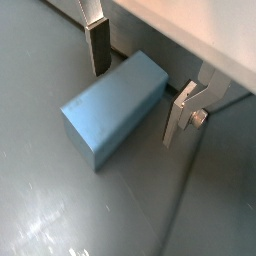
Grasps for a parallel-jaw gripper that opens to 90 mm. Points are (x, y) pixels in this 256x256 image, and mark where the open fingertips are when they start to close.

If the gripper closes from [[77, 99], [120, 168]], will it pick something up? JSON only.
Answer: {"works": true}

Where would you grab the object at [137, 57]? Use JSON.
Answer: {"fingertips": [[89, 80], [152, 148]]}

